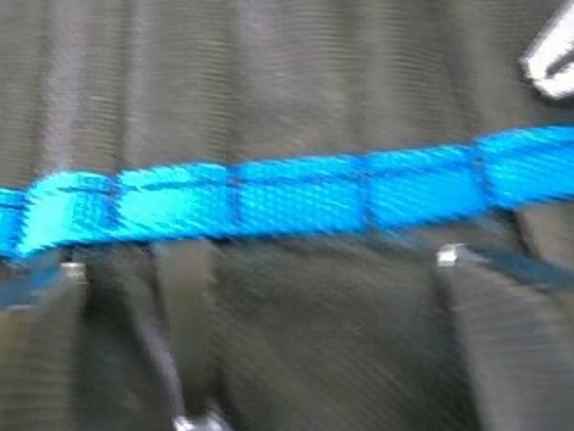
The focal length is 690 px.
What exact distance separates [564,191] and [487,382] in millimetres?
34

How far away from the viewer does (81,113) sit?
11.2 centimetres

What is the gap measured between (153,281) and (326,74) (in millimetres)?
43

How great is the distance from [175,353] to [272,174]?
0.121 feet

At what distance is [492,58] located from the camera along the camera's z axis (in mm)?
113

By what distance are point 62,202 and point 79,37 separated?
0.033m

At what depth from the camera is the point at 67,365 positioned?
0.081 meters

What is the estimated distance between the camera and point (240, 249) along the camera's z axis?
11.0 centimetres

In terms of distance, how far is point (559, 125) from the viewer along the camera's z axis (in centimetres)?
10.8

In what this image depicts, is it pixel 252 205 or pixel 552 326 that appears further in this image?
pixel 252 205

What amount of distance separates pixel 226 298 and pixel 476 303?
0.034 metres

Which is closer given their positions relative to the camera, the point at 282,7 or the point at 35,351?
the point at 35,351

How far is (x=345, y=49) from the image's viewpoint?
0.372ft

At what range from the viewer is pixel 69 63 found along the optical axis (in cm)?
11.8

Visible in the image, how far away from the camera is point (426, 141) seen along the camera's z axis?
108 mm

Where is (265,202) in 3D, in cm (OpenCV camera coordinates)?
(-0.4, -0.2, 11.5)

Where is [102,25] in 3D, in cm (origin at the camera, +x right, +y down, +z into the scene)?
(-3.3, -3.4, 12.0)

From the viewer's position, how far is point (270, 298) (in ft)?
0.335

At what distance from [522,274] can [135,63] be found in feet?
0.228

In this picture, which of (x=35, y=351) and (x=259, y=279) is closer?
(x=35, y=351)

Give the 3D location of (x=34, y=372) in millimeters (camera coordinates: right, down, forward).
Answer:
(-27, 16, 70)
